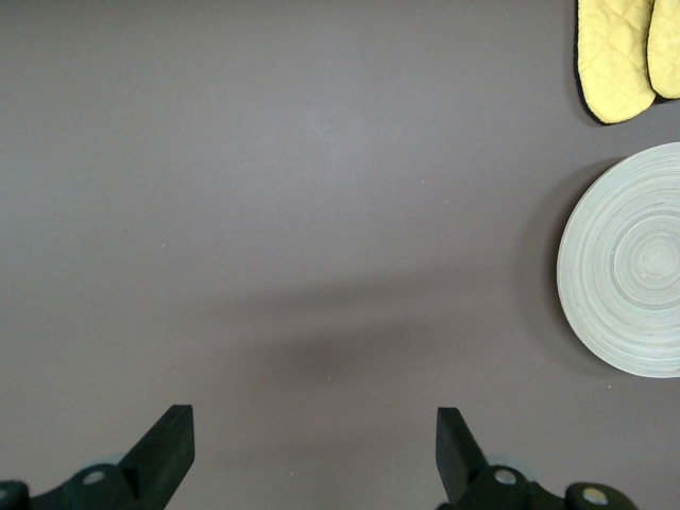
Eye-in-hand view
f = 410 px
[INFO] point (199, 312) depth value (cm): 53.8
[INFO] point (472, 118) depth value (cm): 51.1
[INFO] point (47, 120) depth value (cm): 50.3
